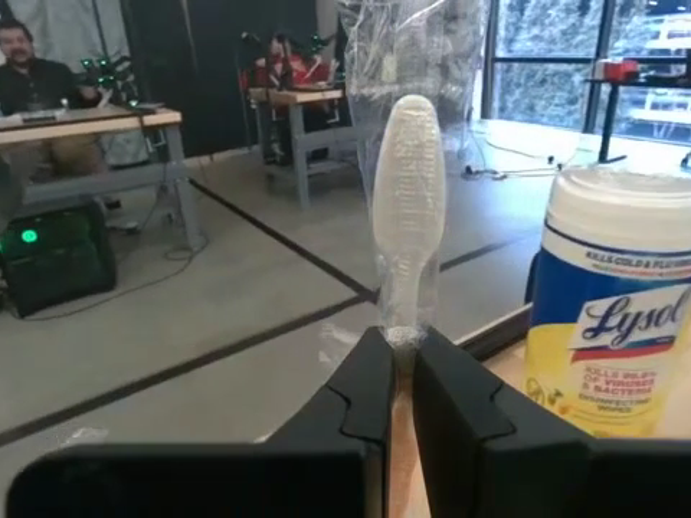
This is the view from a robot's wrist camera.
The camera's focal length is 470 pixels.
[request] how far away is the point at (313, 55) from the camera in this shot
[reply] 371.1 cm.
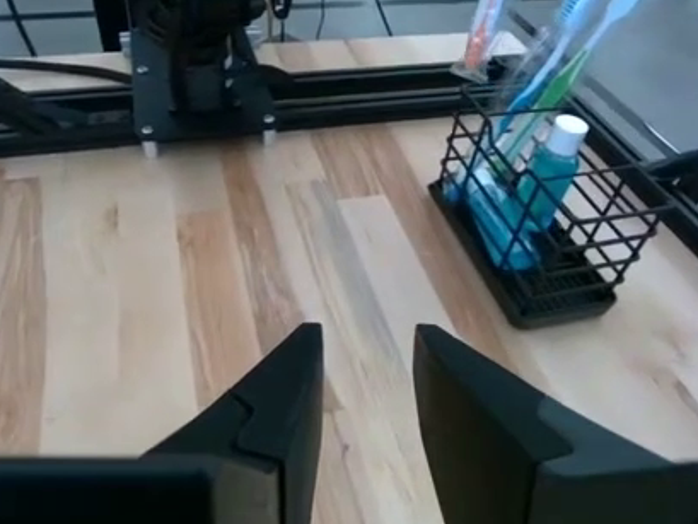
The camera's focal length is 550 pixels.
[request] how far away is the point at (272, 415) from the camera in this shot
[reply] 6.8 cm.
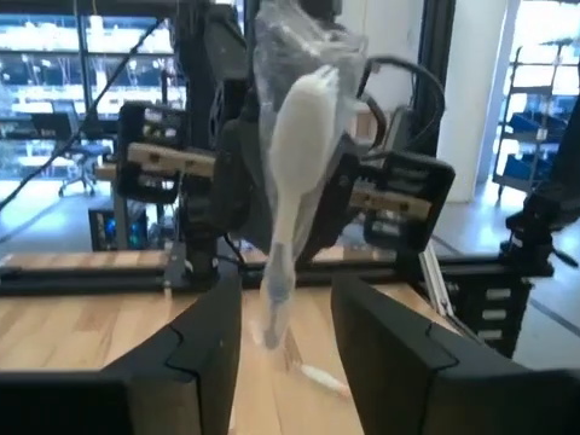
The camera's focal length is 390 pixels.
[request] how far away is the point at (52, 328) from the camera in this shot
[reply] 51.6 cm.
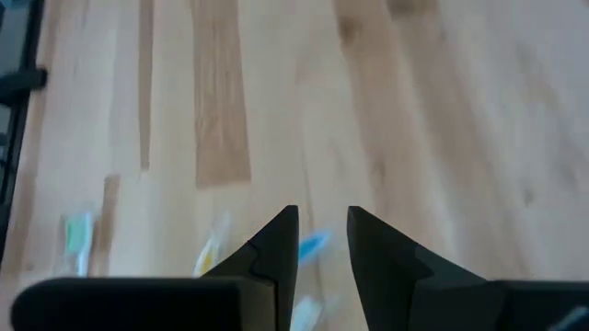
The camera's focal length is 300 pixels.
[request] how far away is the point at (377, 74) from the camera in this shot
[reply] 23.1 cm.
